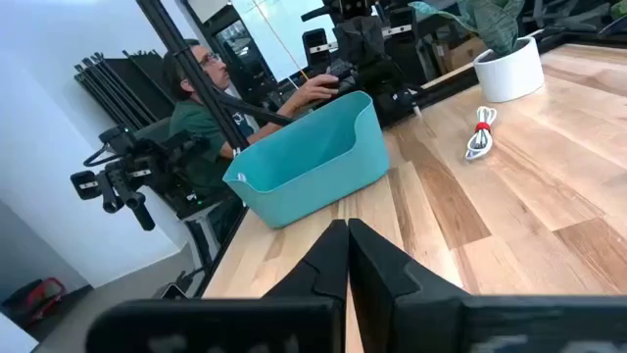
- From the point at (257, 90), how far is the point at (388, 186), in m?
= 3.36
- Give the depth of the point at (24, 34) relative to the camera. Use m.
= 2.31
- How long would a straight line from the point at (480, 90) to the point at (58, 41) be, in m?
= 3.10
